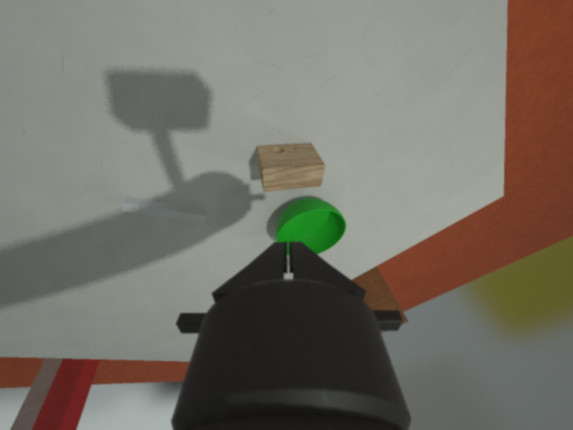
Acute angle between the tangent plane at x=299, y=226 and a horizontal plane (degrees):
0
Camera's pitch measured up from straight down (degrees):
46
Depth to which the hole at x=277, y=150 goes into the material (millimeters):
3
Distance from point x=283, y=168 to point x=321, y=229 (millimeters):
160
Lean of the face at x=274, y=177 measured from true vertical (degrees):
90
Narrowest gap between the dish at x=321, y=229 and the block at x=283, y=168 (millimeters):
39
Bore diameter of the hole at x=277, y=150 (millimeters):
14
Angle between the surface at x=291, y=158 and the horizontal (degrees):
90
